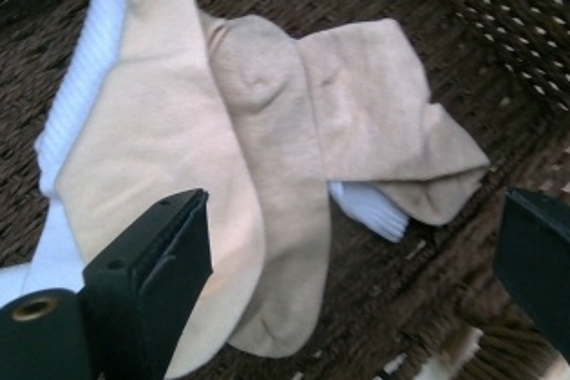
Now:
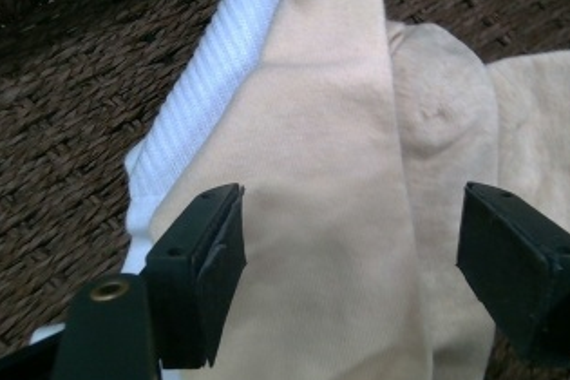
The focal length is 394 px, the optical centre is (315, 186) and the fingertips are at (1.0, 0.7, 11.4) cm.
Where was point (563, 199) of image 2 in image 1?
[366, 131]
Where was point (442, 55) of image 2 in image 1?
[257, 38]
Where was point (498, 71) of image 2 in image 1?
[305, 44]
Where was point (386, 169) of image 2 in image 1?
[218, 123]
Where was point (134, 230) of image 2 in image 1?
[46, 192]
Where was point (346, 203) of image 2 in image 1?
[194, 150]
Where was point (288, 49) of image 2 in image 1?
[136, 48]
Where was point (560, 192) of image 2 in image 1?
[363, 126]
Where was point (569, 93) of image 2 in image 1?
[360, 53]
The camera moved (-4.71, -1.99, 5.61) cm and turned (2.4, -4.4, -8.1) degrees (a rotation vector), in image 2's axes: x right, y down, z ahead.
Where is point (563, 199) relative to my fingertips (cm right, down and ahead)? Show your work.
Same point in image 1: (366, 131)
Lens distortion: small
Corrected for the turn = (366, 131) rotated by (-2.4, 4.4, 8.1) degrees = (403, 157)
Parallax in x = 403 − 563 = -160 px
Pixels from centre = 403 − 315 = 88 px
Depth = (focal length × move right − pixels from centre × move ahead) / parallax = (394 × (-4.71) − 88 × 5.61) / (-160) = (-1855.74 − 493.68) / (-160) = -2349.42 / (-160) = 14.7 cm
Right of the camera = (x − centre x) × depth / focal length = (563 − 315) × 14.7 / 394 = 9.3 cm
Down from the camera = (y − centre y) × depth / focal length = (199 − 186) × 14.7 / 394 = 0.5 cm
From the fingertips = (right, down, depth) − fingertips = (9.3, 0.5, 14.7) − (1.0, 0.7, 11.4) = (8.3, -0.2, 3.3) cm
Is that point where the fingertips would close? no
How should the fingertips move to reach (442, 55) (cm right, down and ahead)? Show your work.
Same point in image 1: (257, 38)
Lens distortion: small
Corrected for the turn = (257, 38) rotated by (-2.4, 4.4, 8.1) degrees = (308, 53)
Parallax in x = 308 − 442 = -134 px
Pixels from centre = 308 − 315 = -7 px
Depth = (focal length × move right − pixels from centre × move ahead) / parallax = (394 × (-4.71) − (-7) × 5.61) / (-134) = (-1855.74 − (-39.27)) / (-134) = -1816.47 / (-134) = 13.6 cm
Right of the camera = (x − centre x) × depth / focal length = (442 − 315) × 13.6 / 394 = 4.4 cm
Down from the camera = (y − centre y) × depth / focal length = (55 − 186) × 13.6 / 394 = -4.5 cm
From the fingertips = (right, down, depth) − fingertips = (4.4, -4.5, 13.6) − (1.0, 0.7, 11.4) = (3.4, -5.2, 2.2) cm
Is that point where the fingertips would close? no
